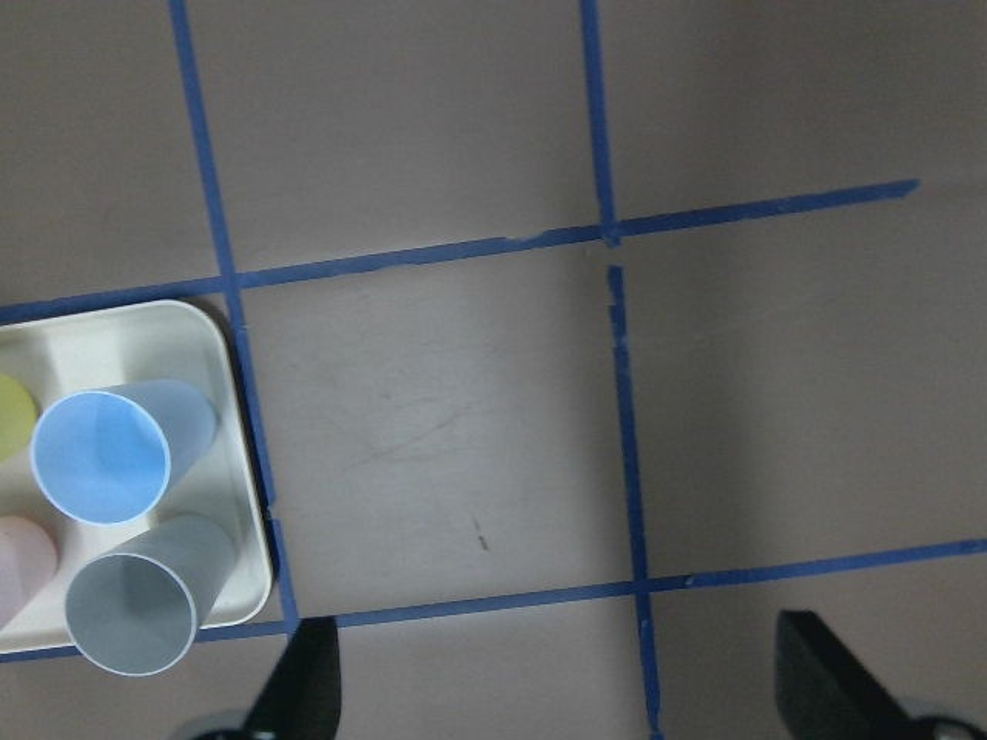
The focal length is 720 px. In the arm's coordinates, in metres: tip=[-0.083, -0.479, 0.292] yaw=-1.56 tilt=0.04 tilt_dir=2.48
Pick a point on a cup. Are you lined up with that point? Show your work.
Cup: at (111, 447)
Spot straight below the gripper: (533, 392)
Offset right in the picture ≈ -0.260 m
Offset up in the picture ≈ -0.022 m
Picture right, in the arm's axes = (cos(yaw), sin(yaw)) = (cos(-1.56), sin(-1.56)) = (0.011, -1.000)
Picture up, in the arm's axes = (-sin(yaw), cos(yaw)) = (1.000, 0.011)
Move = offset right · picture right + offset up · picture up = -0.260 · (0.011, -1.000) + (-0.022) · (1.000, 0.011) = (-0.025, 0.260) m
New position = tip + move = (-0.083, -0.479) + (-0.025, 0.260) = (-0.108, -0.219) m
Length of the move = √((-0.025)² + 0.260²) = 0.261 m
Lined up (within 0.02 m)? 0.261 ≥ 0.02, so no
